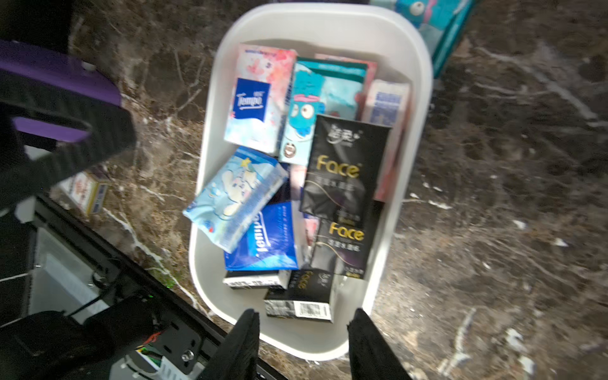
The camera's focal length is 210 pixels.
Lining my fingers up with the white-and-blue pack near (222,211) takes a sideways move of 58 mm to the left.
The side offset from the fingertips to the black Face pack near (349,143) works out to 29 mm to the right.
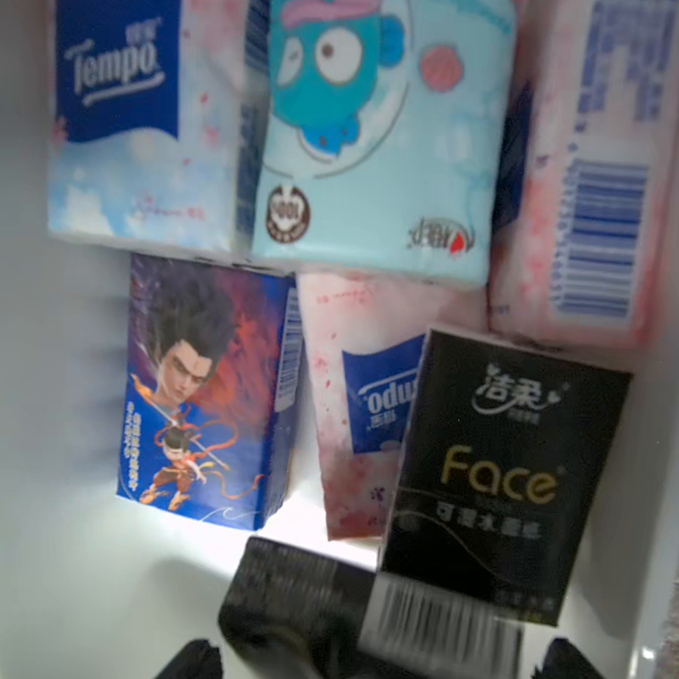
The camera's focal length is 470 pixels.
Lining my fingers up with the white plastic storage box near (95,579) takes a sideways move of 86 mm to the left.
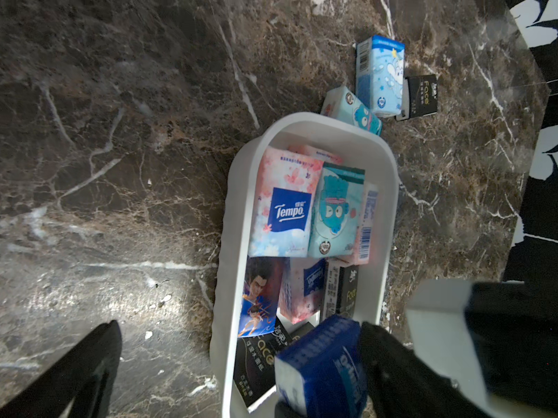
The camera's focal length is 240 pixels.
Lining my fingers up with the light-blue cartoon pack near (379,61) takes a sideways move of 144 mm to the right.
